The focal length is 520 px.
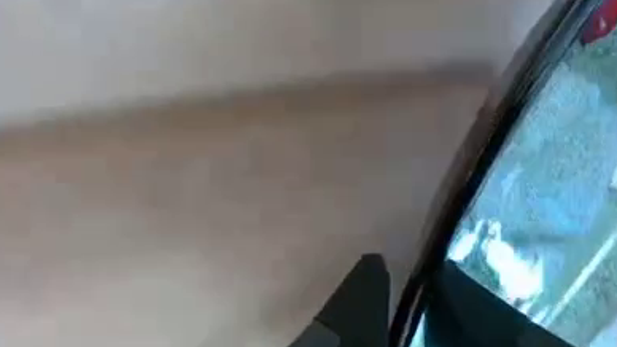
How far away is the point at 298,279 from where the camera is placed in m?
0.167

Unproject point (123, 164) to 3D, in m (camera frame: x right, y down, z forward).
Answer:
(-0.043, -0.002, 0.126)

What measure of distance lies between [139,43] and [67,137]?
2.6 centimetres

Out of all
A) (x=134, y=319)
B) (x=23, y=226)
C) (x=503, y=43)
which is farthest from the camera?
(x=503, y=43)

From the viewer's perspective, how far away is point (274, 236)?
0.157 meters

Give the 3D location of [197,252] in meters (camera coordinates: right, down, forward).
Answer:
(-0.030, 0.022, 0.144)

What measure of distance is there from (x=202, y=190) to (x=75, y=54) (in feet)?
0.144

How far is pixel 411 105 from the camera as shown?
17.5 cm

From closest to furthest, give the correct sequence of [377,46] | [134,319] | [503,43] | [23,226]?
[23,226]
[134,319]
[377,46]
[503,43]

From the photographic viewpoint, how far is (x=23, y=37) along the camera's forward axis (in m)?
0.108

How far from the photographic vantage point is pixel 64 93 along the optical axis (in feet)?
0.377

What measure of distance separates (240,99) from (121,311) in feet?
0.204

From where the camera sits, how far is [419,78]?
17.4cm

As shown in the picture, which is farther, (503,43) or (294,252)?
(503,43)

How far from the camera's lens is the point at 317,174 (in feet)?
0.525

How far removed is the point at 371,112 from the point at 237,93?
4.8 centimetres

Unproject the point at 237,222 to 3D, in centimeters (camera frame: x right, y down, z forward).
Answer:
(-2.0, 1.4, 14.9)

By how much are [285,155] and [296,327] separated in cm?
6.1

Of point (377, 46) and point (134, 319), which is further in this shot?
point (377, 46)

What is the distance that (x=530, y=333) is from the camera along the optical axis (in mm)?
67

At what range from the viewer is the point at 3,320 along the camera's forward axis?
12.0 centimetres

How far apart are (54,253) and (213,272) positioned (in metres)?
0.041
